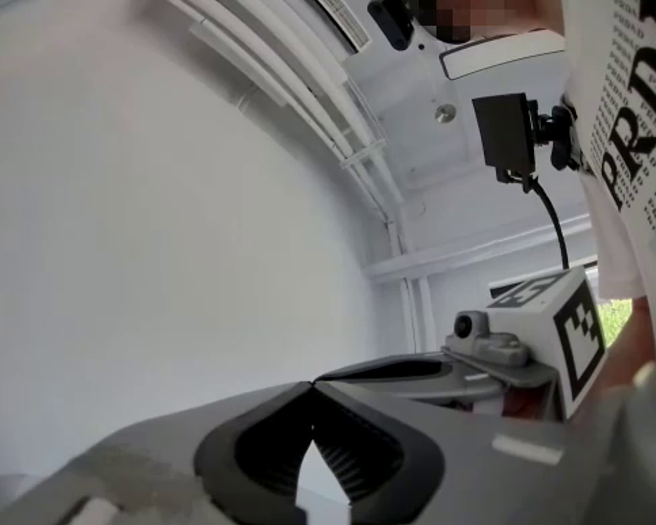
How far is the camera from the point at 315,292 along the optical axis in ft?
4.390

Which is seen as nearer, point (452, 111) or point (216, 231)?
point (216, 231)

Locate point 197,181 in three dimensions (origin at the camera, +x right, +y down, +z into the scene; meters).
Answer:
(-0.603, -0.393, 0.814)

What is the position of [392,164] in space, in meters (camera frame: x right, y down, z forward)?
(0.786, -1.174, 2.327)

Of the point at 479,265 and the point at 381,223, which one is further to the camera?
the point at 381,223

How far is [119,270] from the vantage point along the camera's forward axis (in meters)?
0.472

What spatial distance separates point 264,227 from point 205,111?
31.66 inches

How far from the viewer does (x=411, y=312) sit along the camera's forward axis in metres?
2.032

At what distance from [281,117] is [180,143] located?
3.848 feet

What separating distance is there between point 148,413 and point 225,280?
23.23 inches

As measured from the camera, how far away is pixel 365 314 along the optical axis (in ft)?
6.182

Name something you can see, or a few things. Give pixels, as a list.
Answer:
- wall (113, 251)

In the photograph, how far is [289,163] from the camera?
5.002 ft

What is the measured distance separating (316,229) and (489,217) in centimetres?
199.2

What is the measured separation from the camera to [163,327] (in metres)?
0.550

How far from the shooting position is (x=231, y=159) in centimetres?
102.6

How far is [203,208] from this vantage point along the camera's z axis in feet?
2.671
